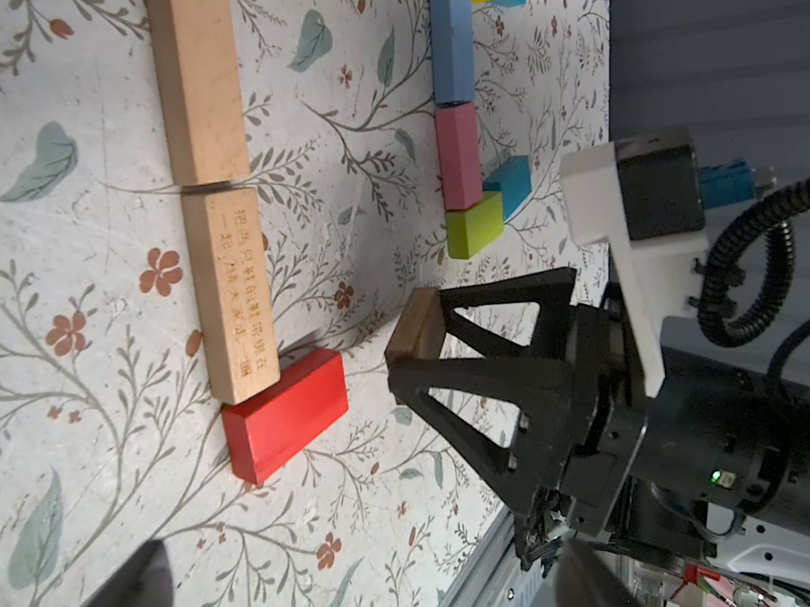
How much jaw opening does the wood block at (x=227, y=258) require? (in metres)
0.027 metres
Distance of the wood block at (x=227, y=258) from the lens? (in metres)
0.196 metres
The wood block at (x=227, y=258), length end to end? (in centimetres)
7.4 centimetres
